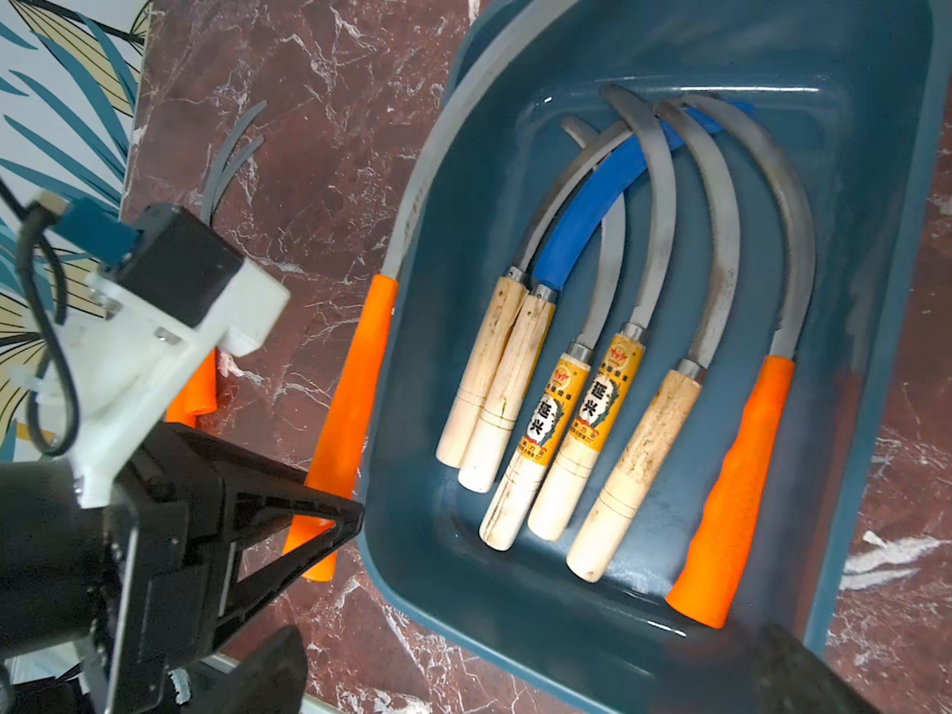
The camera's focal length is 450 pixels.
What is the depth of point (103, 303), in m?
0.146
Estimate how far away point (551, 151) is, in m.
0.323
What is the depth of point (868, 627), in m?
0.237
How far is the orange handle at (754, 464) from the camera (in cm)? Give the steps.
Actual size ≈ 14.2 cm
Edge pixels: (692, 618), (794, 368)
Size in pixels = sqrt((794 - 692)^2 + (618 - 368)^2) = 270 px
Distance from the camera = focal length * actual size / size in pixels = 450 * 14.2 / 270 = 23.7 cm
